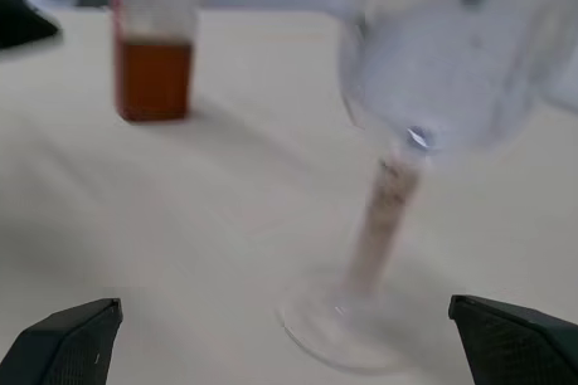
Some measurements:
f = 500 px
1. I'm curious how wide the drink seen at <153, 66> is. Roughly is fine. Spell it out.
Six centimetres
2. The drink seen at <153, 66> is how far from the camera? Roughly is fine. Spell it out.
Thirty-seven centimetres
